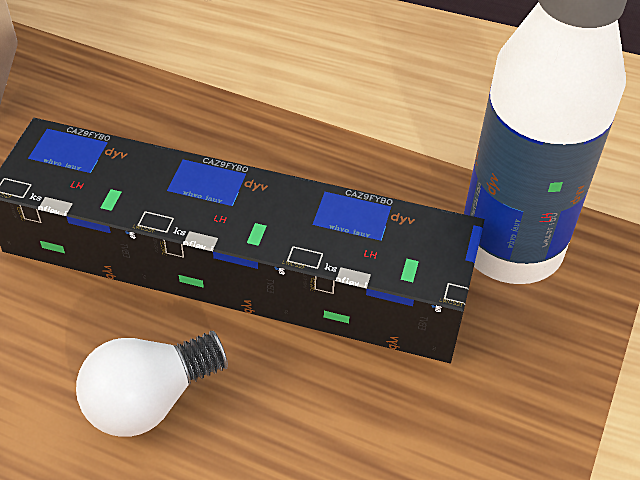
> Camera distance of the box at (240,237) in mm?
Roughly 395 mm from the viewpoint.
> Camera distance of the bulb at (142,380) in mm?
Roughly 359 mm from the viewpoint.
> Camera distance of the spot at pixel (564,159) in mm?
Roughly 370 mm from the viewpoint.
